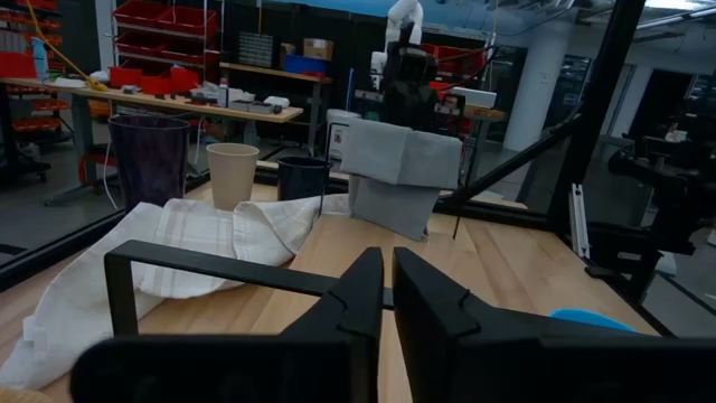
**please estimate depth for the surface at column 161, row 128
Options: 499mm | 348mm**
499mm

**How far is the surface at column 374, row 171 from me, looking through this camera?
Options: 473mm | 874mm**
473mm

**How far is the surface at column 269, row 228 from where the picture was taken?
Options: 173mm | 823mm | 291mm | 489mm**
489mm

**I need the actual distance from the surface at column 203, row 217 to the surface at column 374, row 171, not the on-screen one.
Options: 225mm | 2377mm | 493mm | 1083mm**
225mm

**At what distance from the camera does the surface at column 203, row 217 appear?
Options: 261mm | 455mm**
455mm

